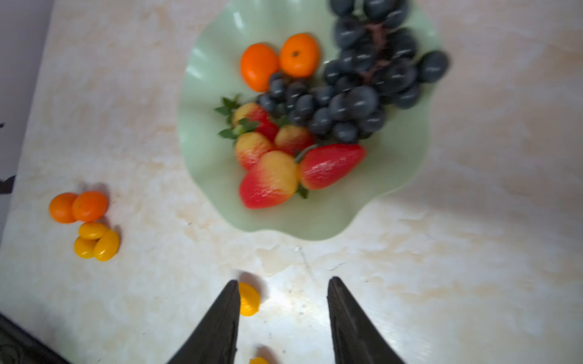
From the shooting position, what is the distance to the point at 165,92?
300 mm

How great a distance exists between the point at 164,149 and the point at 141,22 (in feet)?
0.696

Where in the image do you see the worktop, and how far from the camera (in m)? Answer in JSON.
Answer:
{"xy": [473, 252], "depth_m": 0.172}

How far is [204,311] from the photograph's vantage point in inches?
9.66

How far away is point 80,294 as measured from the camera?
314 millimetres

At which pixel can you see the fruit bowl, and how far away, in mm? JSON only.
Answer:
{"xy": [315, 224], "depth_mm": 159}

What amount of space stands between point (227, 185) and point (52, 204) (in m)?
0.304

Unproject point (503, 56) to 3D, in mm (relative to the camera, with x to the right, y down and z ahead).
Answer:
(192, -95, 178)

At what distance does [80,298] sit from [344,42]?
471 mm

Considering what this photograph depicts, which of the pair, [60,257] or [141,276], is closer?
[141,276]

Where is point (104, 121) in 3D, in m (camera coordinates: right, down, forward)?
(-0.295, -0.080, 0.336)

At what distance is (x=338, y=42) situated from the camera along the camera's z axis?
0.130 m

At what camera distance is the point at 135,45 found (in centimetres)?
33.1

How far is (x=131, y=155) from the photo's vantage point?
0.309 metres

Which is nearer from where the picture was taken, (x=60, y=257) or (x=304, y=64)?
(x=304, y=64)

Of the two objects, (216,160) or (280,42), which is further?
(280,42)

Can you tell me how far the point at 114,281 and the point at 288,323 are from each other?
262mm

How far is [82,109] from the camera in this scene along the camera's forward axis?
1.172ft

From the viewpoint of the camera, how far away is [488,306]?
6.53 inches
